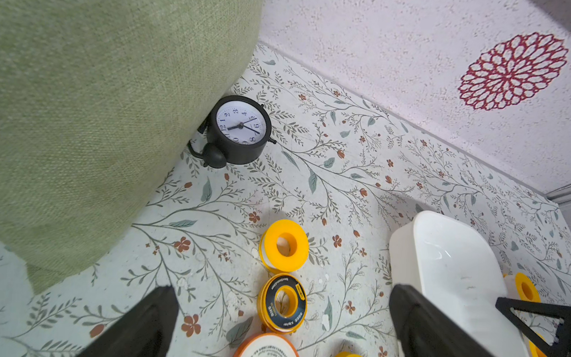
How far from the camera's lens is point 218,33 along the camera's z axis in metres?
0.210

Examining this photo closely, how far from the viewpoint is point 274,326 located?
26.0 cm

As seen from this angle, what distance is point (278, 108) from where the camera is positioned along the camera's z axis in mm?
411

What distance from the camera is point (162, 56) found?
0.515ft

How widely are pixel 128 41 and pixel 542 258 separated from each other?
79.7 cm

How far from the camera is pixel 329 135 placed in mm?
431

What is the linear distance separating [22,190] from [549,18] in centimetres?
71.4

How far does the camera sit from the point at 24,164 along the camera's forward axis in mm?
130

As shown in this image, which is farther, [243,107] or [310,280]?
[243,107]

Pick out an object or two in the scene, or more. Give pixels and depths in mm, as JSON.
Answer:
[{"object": "black-faced spool", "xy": [282, 306], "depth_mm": 287}, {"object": "plain yellow spool", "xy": [284, 243], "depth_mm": 318}]

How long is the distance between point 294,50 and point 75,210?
46.2cm

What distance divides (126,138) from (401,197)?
42.4cm

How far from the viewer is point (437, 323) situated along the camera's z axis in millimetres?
73

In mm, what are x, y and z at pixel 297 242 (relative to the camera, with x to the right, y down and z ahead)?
(14, 74, 302)

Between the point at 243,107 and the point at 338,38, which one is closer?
the point at 243,107

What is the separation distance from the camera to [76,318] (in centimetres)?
21.9

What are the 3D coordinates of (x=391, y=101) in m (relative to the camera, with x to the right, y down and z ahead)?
(0.254, -0.174, 0.557)

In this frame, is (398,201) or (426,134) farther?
(426,134)
